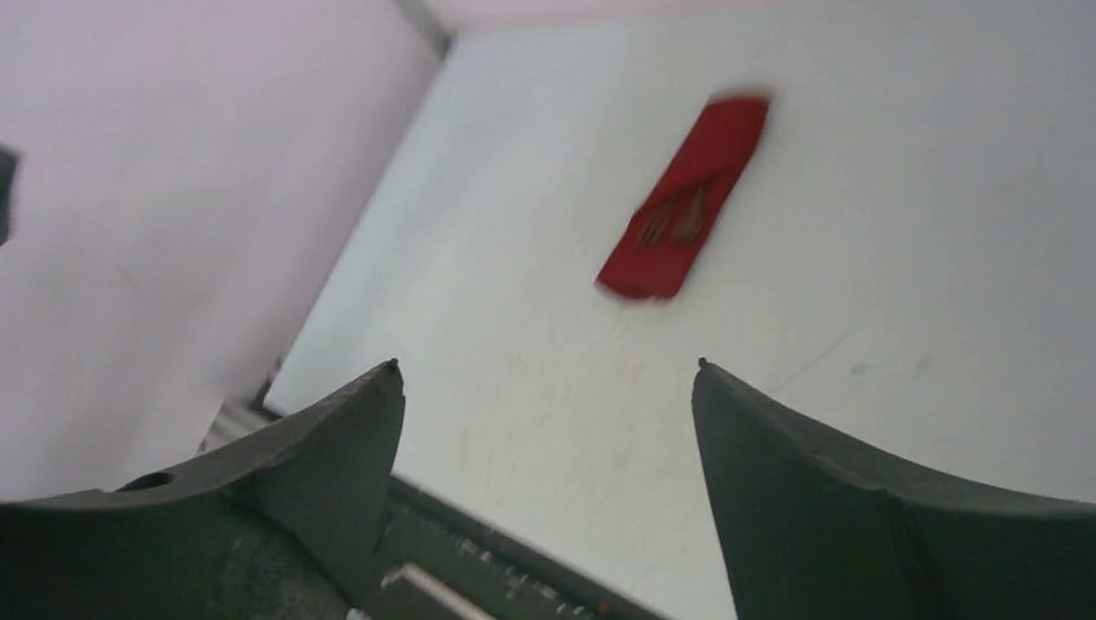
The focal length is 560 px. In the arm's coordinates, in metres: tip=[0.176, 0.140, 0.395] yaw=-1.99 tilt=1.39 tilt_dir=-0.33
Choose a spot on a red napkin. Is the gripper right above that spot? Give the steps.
Red napkin: pixel (645, 271)
Spot straight below the gripper: (767, 524)
Offset right in the image ≈ -0.075 m
Offset up in the image ≈ 0.249 m
Image right, in the arm's axes = (cos(yaw), sin(yaw)) = (cos(-1.99), sin(-1.99)) = (-0.407, -0.913)
Image up, in the arm's axes = (-sin(yaw), cos(yaw)) = (0.913, -0.407)
Move = offset right × image right + offset up × image up = -0.075 × (-0.407, -0.913) + 0.249 × (0.913, -0.407) = (0.258, -0.033) m
Goal = tip + move = (0.176, 0.140) + (0.258, -0.033) = (0.434, 0.107) m
Distance to move = √(0.258² + (-0.033)²) = 0.260 m
Lined up (within 0.02 m)? 0.260 ≥ 0.02, so no
